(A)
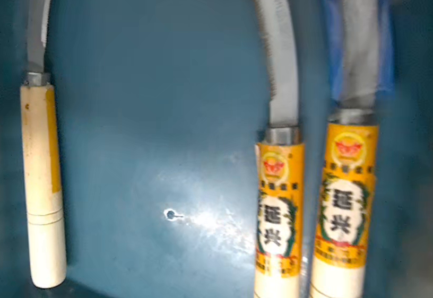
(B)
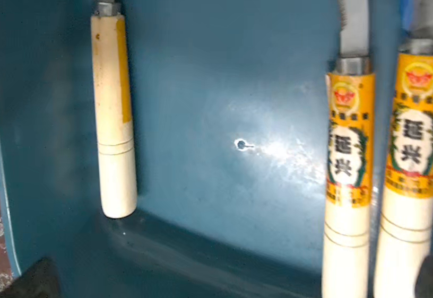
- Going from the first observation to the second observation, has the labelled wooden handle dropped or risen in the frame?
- risen
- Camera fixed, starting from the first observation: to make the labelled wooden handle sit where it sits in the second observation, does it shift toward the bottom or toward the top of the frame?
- toward the top
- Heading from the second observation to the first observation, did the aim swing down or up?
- up
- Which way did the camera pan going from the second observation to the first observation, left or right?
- right
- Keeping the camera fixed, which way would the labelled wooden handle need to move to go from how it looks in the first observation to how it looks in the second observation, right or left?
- right
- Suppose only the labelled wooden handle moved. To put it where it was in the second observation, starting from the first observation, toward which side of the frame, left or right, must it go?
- right
